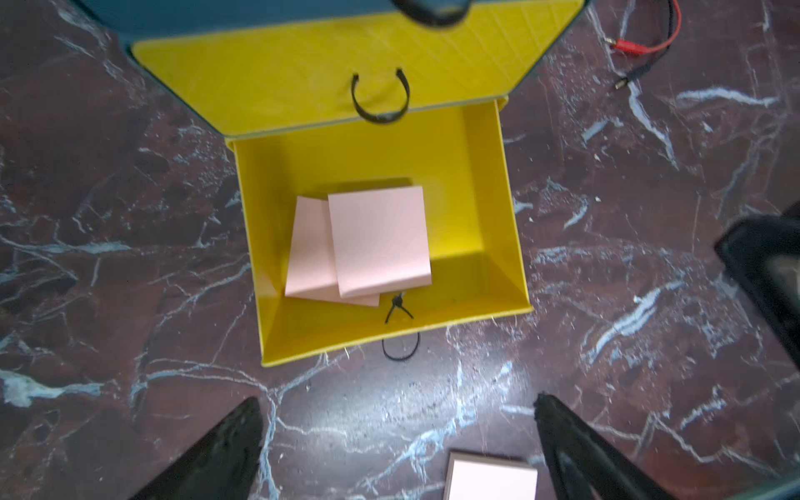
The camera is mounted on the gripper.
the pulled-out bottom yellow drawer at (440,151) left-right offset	right 0.038m
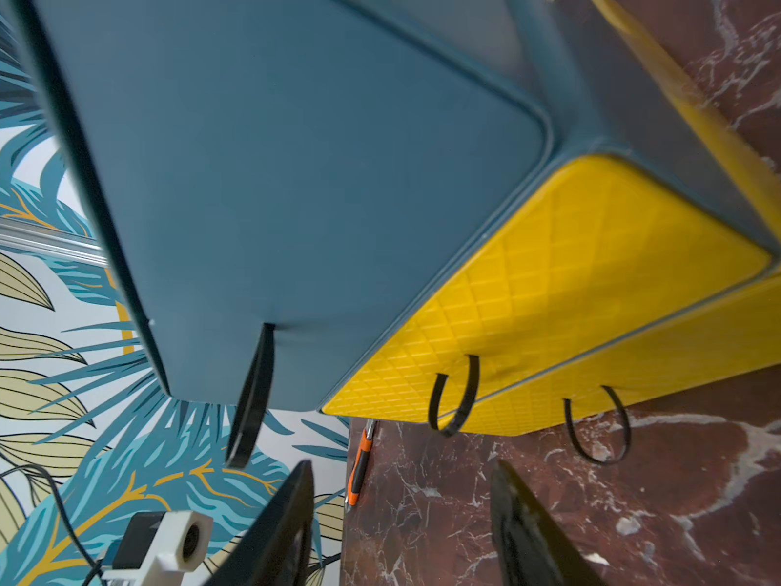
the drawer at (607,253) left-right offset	right 0.047m
